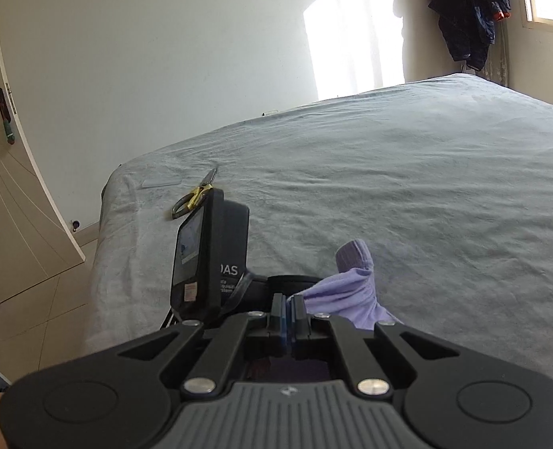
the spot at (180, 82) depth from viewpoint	133 centimetres
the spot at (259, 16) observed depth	129 centimetres
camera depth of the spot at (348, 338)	8 centimetres
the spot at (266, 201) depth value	50 centimetres
